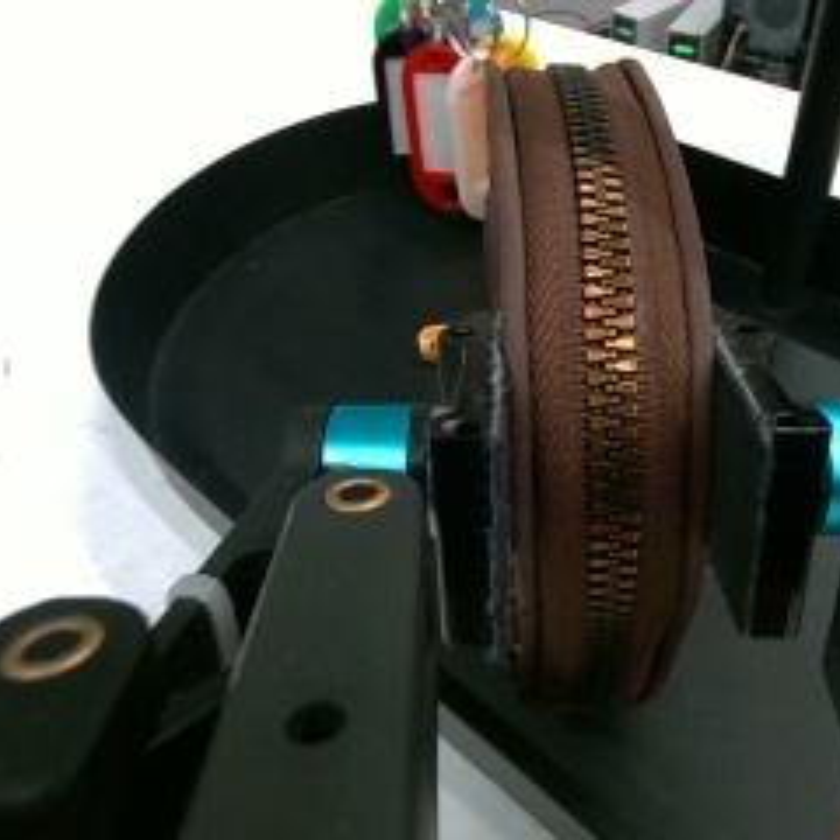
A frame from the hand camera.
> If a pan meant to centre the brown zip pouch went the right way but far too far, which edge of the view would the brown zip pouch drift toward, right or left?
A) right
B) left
B
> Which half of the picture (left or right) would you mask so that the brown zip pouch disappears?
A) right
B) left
A
